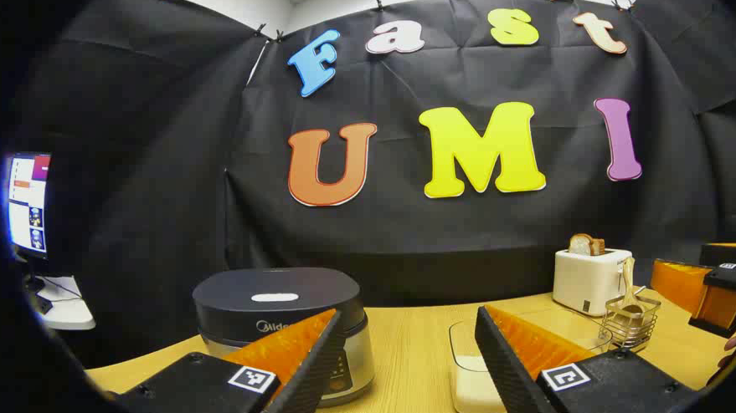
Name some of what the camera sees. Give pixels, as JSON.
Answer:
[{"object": "rice cooker", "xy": [280, 323]}]

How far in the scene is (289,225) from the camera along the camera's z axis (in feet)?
2.712

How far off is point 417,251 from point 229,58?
115.7 cm

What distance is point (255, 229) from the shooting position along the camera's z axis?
2.925 ft

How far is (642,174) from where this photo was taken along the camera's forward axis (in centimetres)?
46.2

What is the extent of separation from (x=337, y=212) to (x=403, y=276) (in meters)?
0.276

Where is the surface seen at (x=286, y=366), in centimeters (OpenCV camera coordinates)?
(-3.8, 7.6, 9.1)

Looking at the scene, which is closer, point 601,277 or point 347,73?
point 601,277

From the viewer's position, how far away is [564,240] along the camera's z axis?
56.4 centimetres

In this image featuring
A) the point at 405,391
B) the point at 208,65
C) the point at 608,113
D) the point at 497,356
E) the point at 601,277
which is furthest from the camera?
the point at 208,65

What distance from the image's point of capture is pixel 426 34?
0.753 metres

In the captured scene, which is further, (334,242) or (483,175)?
(334,242)

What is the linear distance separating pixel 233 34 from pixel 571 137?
4.585 feet

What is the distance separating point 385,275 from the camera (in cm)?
71.6

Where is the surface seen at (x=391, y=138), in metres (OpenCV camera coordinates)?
(0.065, -0.228, 0.763)

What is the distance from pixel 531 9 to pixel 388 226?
104.8 cm

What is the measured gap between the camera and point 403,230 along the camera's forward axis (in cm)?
70.9

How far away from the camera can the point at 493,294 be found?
2.101ft
